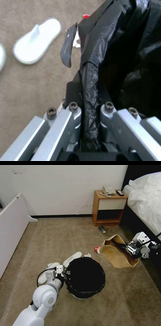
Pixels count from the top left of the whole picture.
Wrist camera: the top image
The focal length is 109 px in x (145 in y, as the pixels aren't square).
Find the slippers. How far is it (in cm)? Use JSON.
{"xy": [36, 41], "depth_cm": 45.8}
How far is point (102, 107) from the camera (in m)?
0.09
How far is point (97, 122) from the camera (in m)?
0.09
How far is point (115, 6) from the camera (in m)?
0.12
